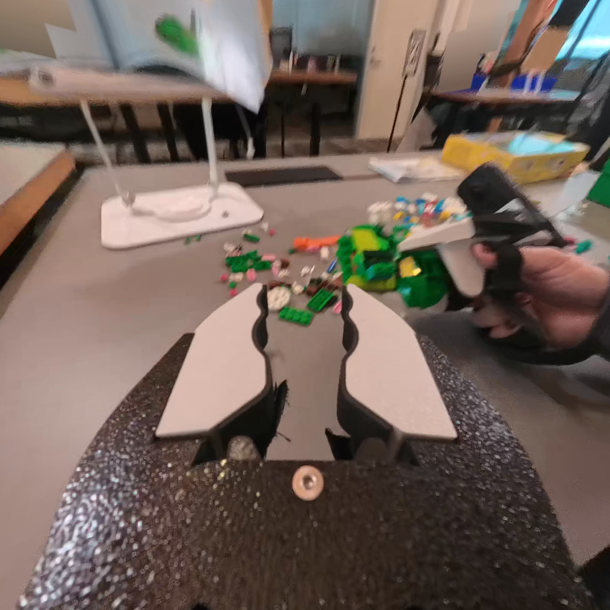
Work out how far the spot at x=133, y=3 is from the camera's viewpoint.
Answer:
Roughly 24.8 cm
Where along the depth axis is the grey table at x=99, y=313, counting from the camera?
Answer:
Roughly 25.2 cm
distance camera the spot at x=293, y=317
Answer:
Roughly 25.6 cm
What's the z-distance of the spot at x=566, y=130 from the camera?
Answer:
Roughly 377.2 cm
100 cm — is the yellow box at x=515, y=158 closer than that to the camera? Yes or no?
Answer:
Yes
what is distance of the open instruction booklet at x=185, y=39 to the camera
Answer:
Roughly 26.7 cm
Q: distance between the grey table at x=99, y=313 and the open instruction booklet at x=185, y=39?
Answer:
Roughly 29.6 cm
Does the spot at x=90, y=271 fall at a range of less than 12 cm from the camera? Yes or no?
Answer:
No
